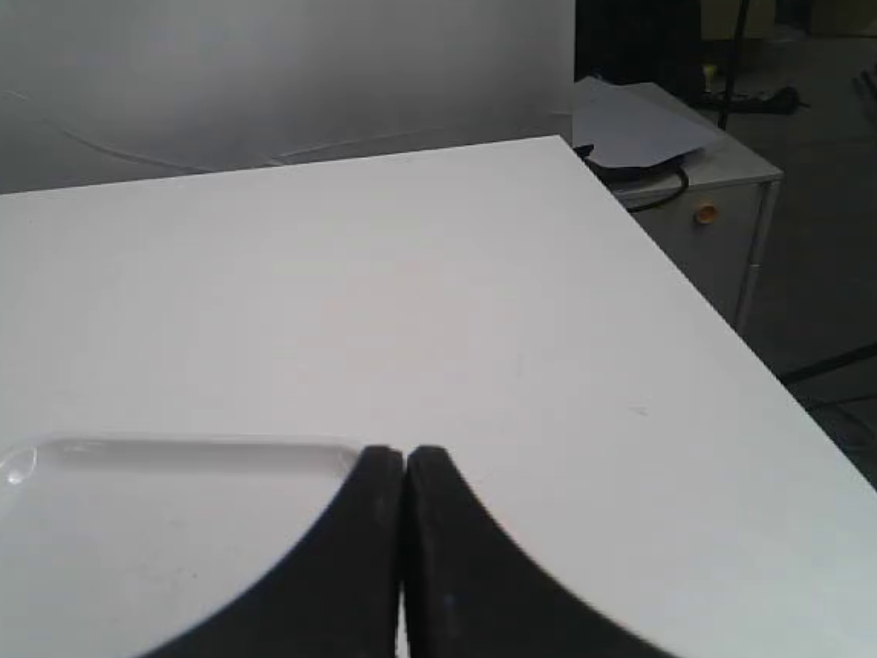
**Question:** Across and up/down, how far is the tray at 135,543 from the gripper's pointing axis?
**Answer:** 11.4 cm left, 13.4 cm down

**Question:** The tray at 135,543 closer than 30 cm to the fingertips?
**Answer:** yes

